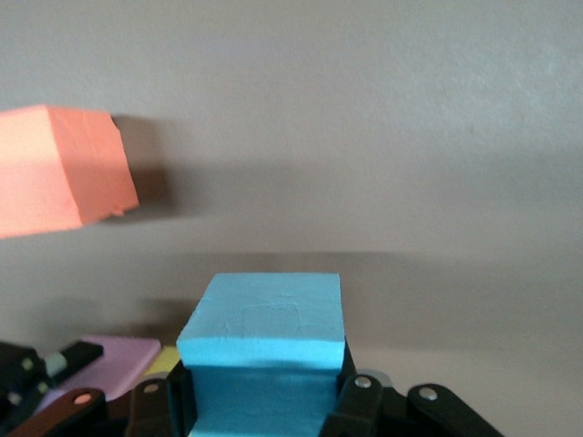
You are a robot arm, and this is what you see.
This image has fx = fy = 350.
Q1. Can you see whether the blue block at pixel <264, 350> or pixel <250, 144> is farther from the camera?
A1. pixel <250, 144>

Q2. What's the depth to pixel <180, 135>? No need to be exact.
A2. 22 centimeters

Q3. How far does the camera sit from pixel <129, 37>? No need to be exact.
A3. 21 centimeters

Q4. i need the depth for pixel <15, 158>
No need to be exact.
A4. 18 centimeters

